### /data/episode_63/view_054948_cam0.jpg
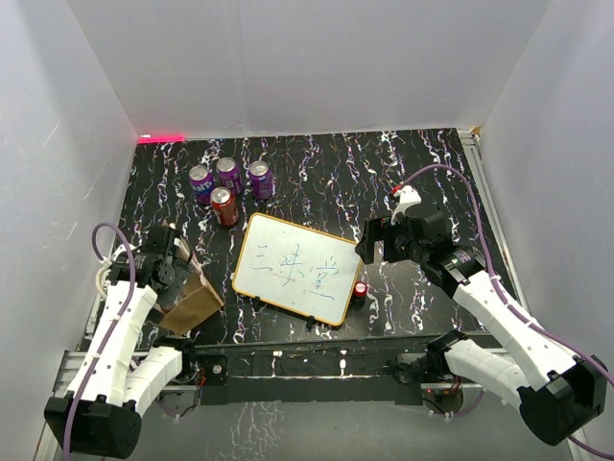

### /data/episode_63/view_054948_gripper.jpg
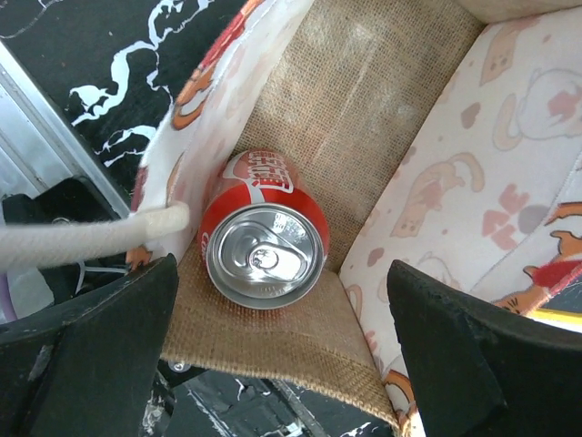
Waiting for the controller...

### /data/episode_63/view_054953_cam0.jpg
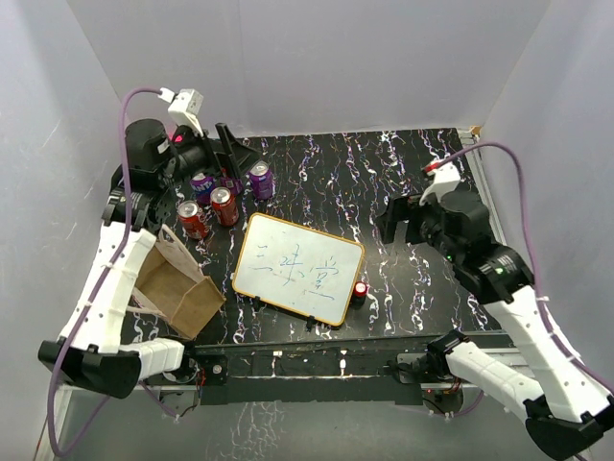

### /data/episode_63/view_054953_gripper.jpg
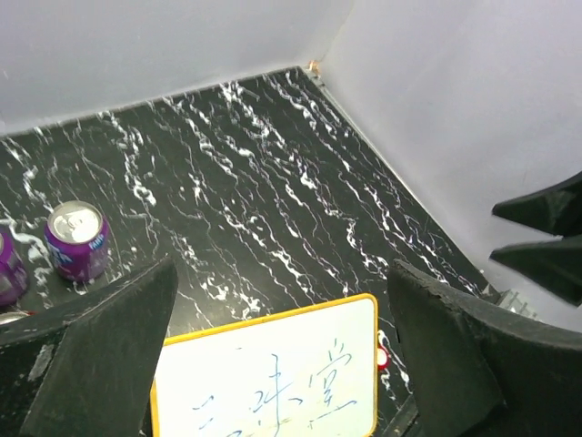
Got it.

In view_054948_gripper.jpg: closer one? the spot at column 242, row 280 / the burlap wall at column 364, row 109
The spot at column 242, row 280 is nearer the lens.
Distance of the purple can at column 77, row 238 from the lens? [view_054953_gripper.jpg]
I'd estimate 39.1 cm.
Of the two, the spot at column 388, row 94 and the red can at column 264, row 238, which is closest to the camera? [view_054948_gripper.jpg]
The red can at column 264, row 238 sits closer.
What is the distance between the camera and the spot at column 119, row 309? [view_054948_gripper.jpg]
Estimated at 9.9 cm.
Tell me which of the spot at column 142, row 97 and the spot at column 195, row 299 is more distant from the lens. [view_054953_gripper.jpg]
My answer is the spot at column 142, row 97.
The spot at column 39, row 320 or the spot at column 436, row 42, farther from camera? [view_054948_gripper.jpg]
The spot at column 436, row 42.
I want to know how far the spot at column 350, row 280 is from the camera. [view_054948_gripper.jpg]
About 25.6 cm.
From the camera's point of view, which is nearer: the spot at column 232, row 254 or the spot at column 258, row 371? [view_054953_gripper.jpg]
Looks like the spot at column 258, row 371.
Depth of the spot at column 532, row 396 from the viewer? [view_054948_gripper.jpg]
About 6.1 cm.
